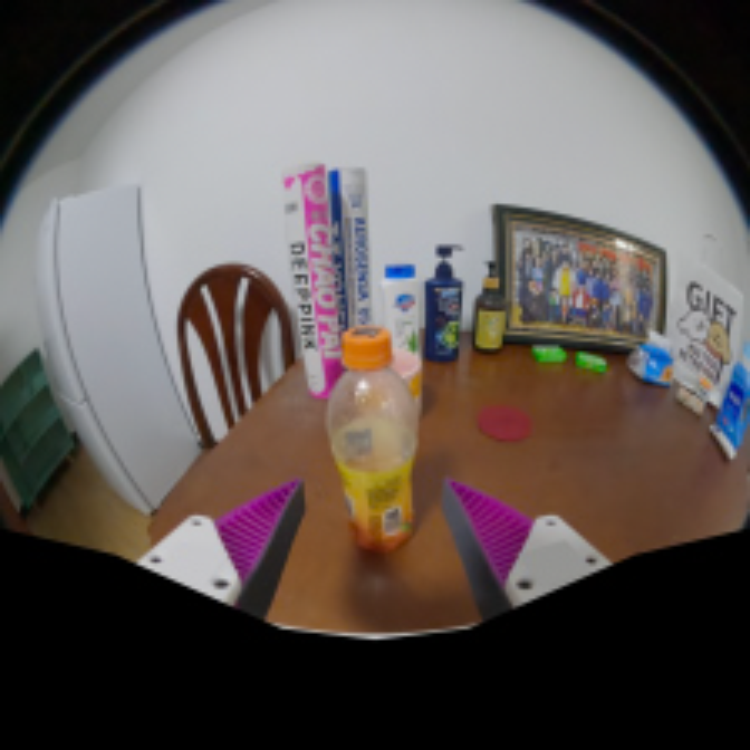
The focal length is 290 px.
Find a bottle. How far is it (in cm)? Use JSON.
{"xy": [369, 416], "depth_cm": 17.2}
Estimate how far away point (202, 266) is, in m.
0.846
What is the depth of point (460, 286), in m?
0.544
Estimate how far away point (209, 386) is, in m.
1.074
